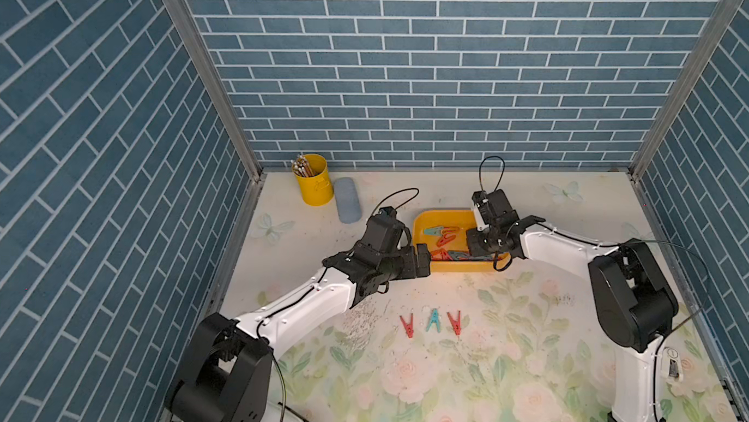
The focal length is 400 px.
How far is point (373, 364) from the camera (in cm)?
86.7
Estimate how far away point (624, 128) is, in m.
1.161
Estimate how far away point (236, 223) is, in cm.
116.4
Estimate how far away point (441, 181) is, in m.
1.220
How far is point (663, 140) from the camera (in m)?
1.148
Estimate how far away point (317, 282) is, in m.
0.575
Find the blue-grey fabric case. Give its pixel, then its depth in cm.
(348, 203), 112.0 cm
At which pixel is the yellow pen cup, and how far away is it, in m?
(316, 189), 1.077 m
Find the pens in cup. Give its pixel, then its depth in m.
(300, 166), 1.000 m
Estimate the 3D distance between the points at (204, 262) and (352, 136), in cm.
51.1
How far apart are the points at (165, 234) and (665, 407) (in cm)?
109.2
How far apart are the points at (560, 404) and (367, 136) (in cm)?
83.7
